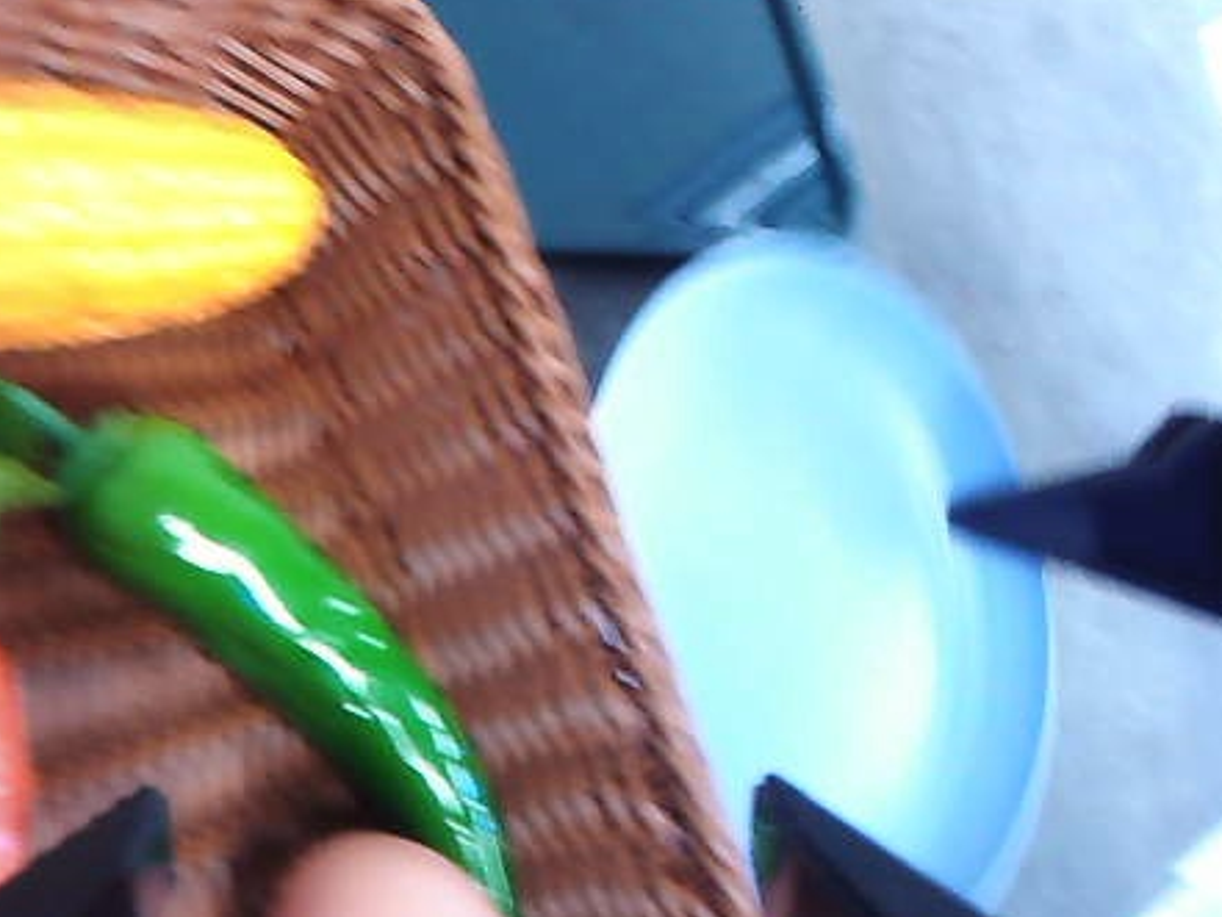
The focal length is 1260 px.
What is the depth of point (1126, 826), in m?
0.50
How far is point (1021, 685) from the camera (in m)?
0.42
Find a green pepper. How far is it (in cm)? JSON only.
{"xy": [162, 511], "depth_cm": 22.6}
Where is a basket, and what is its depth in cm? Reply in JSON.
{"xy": [403, 389], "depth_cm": 28.4}
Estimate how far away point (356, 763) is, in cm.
25.2
